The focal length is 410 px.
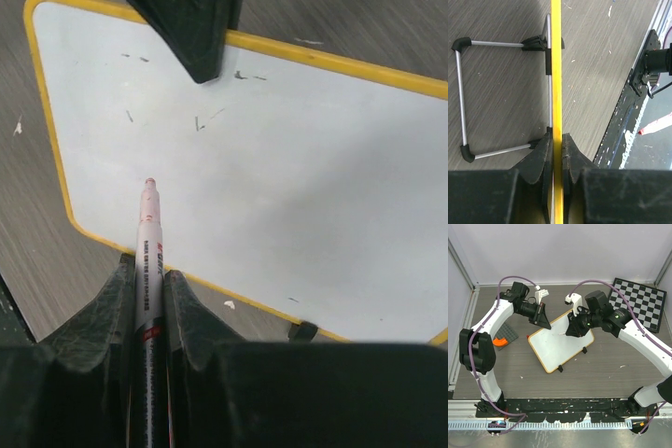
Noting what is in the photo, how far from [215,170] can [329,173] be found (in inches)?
2.50

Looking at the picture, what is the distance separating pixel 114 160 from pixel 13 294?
0.726 ft

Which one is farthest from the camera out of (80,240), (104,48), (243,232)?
(80,240)

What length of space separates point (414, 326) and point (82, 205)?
0.250 m

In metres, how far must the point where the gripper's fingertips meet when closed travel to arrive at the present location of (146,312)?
0.029

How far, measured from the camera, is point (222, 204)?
0.844 feet

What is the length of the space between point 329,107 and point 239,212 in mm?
87

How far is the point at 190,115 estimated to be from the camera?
0.726ft

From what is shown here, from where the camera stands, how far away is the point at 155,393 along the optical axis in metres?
0.098

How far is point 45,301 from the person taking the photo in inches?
15.22

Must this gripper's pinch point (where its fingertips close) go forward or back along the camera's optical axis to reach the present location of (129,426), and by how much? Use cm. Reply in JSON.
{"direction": "back", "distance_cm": 5.4}

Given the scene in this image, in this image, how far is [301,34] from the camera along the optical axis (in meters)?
0.369

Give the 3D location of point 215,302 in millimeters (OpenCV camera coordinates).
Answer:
(-8, 72, 370)

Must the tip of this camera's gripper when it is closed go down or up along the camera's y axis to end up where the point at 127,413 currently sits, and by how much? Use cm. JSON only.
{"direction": "down", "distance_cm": 2.6}

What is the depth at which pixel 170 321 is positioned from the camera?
0.096 meters

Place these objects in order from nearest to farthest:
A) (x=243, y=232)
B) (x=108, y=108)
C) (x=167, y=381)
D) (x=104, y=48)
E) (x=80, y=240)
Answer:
(x=167, y=381)
(x=104, y=48)
(x=108, y=108)
(x=243, y=232)
(x=80, y=240)

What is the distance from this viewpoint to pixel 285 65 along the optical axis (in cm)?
18.7

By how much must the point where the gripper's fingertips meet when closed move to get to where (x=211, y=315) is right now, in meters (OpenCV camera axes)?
(0.024, 0.002, -0.048)

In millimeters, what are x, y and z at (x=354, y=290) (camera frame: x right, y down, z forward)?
(79, 41, 263)

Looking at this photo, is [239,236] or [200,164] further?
[239,236]

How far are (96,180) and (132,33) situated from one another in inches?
4.76

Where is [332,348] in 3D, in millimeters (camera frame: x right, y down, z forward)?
(9, 11, 36)

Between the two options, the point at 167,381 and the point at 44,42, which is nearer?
the point at 167,381

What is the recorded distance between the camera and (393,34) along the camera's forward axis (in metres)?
0.362

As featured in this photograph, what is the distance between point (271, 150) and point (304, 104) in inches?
1.22

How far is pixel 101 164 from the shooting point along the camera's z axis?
276 mm

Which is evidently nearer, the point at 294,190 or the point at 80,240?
the point at 294,190
